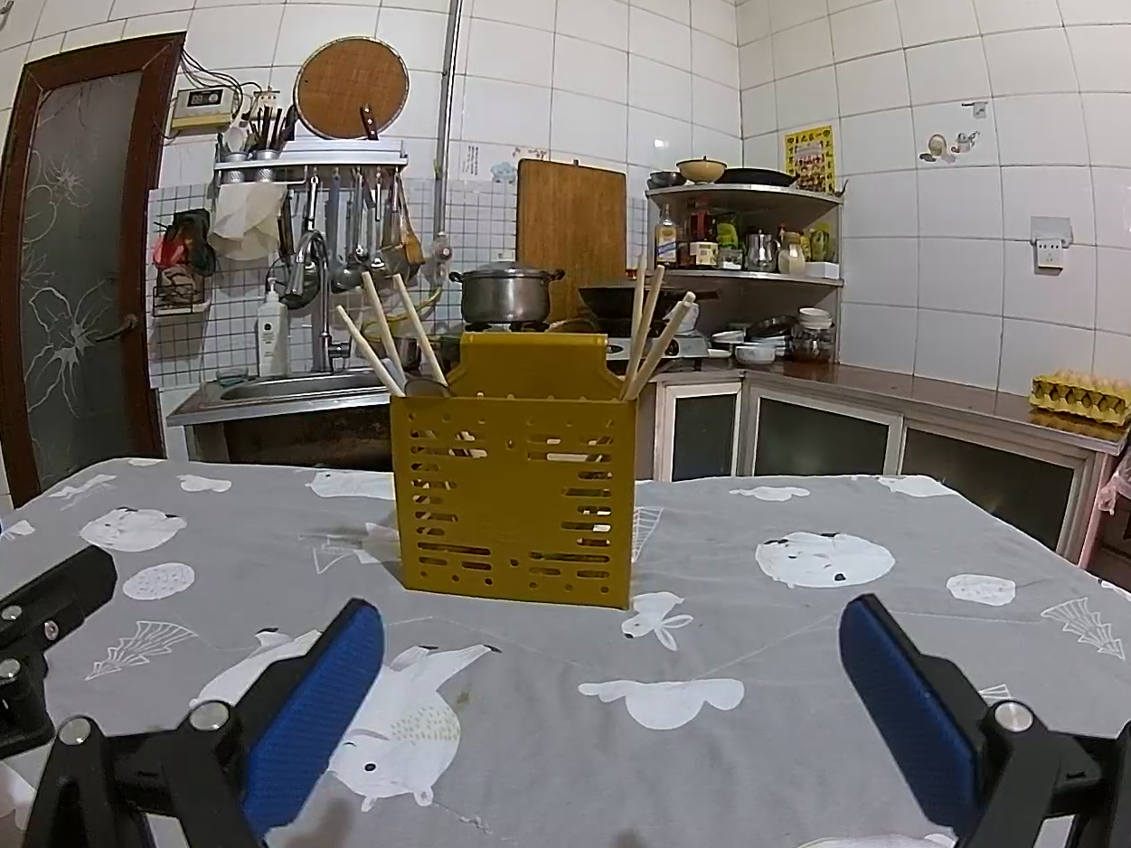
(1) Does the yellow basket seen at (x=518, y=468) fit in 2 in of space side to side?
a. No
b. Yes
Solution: a
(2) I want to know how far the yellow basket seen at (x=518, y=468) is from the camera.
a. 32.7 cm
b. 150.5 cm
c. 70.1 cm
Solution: a
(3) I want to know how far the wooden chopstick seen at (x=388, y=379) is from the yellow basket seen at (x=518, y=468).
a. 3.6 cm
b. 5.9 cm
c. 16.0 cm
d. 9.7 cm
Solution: d
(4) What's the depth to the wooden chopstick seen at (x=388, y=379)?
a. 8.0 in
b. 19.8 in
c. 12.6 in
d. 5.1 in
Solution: c
